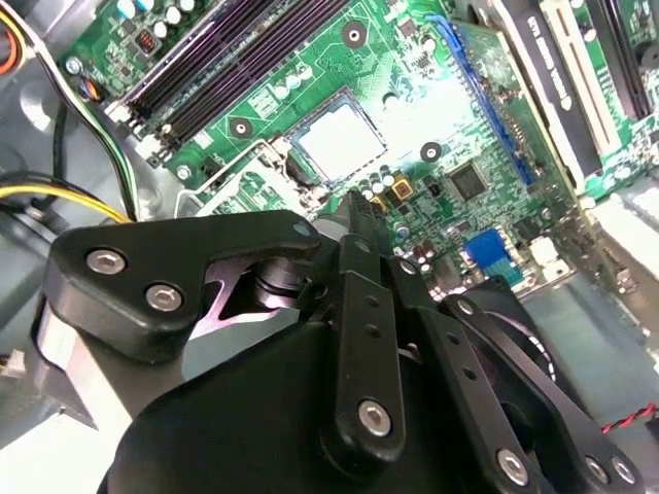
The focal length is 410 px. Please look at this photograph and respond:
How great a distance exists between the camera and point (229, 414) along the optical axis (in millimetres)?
61

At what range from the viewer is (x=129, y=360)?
7.0cm

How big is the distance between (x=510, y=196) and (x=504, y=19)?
13.3 cm

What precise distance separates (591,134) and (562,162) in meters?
0.014

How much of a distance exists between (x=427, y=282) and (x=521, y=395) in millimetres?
179

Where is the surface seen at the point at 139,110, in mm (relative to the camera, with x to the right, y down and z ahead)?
(-94, -66, 200)

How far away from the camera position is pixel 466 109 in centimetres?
21.6

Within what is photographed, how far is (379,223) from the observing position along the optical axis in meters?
0.154

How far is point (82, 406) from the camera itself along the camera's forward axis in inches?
3.09

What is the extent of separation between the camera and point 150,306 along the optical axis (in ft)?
0.225

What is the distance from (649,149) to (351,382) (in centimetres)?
25.4

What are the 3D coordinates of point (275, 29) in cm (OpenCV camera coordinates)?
(-2.5, -10.1, 19.0)

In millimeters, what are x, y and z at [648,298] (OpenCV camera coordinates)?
(151, 26, 190)

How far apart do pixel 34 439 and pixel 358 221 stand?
0.431 feet

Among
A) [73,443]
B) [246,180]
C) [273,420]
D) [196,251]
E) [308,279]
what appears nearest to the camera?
[273,420]

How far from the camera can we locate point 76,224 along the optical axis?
0.263 metres

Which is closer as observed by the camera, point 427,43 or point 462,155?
point 427,43

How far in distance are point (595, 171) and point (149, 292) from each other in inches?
6.64

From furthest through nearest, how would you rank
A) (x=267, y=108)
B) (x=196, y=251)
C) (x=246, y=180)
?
(x=246, y=180), (x=267, y=108), (x=196, y=251)

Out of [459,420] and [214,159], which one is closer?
[459,420]

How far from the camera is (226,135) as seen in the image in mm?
222

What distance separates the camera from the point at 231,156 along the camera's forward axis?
22.9cm

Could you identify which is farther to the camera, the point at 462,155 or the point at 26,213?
the point at 26,213
